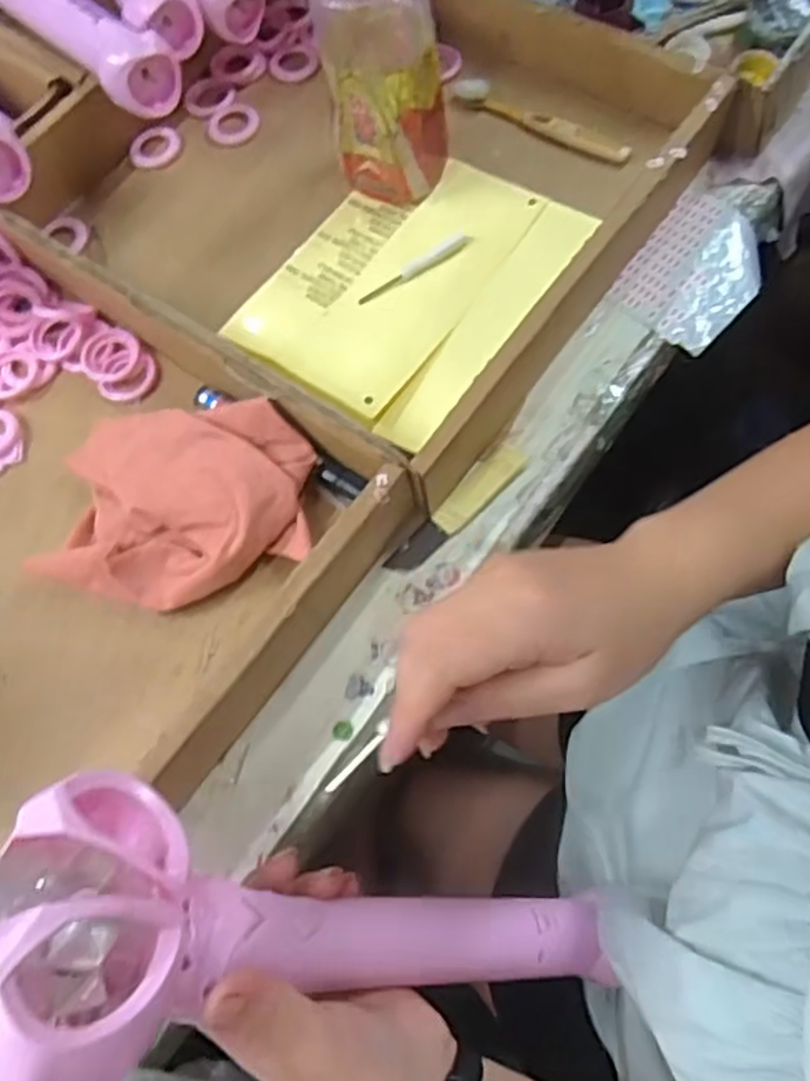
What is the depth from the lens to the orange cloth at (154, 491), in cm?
46.0
